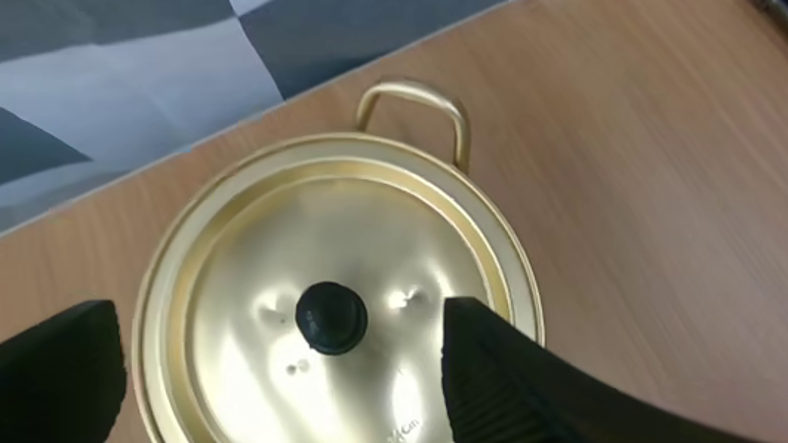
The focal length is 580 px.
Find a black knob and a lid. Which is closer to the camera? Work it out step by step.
Black knob: pixel (331, 316), depth ≈ 21.5 cm
Lid: pixel (289, 345), depth ≈ 23.8 cm
Comparison: 21.5 < 23.8
Closer: black knob
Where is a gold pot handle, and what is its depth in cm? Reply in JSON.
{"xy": [413, 91], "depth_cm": 24.6}
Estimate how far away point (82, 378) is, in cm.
10.2
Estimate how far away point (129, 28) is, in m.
0.286
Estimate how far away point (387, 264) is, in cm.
24.6
